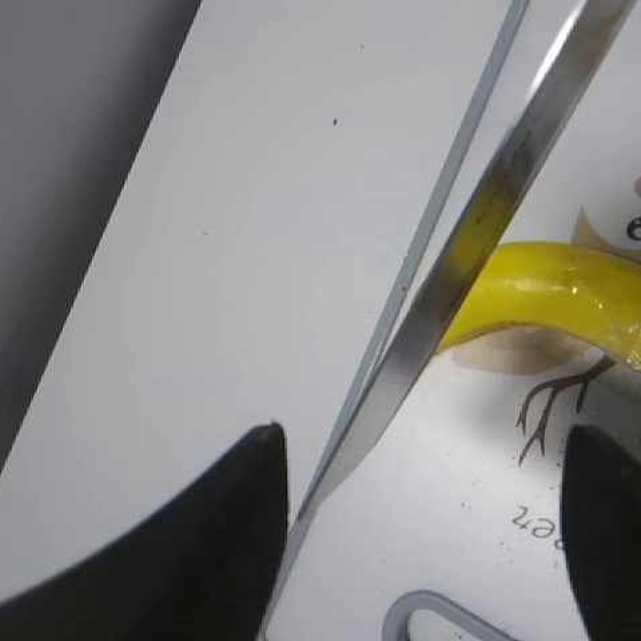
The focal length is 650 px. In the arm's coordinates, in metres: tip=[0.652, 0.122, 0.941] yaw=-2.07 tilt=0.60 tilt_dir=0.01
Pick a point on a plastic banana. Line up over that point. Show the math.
Plastic banana: pixel (610, 301)
Where the gripper would land: (540, 437)
Gap right in the picture: about 0.030 m
Gap up in the picture: about 0.051 m
Picture right, in the arm's axes = (cos(yaw), sin(yaw)) = (cos(-2.07), sin(-2.07)) = (-0.479, -0.878)
Picture up, in the arm's axes = (-sin(yaw), cos(yaw)) = (0.878, -0.479)
Move = gap right * picture right + gap up * picture up = 0.030 * (-0.479, -0.878) + 0.051 * (0.878, -0.479) = (0.030, -0.051) m
Target = tip + move = (0.652, 0.122) + (0.030, -0.051) = (0.682, 0.071) m
Distance to move = sqrt(0.030^2 + (-0.051)^2) = 0.059 m
Lined up before the move (within 0.02 m)? 0.059 >= 0.02, so no
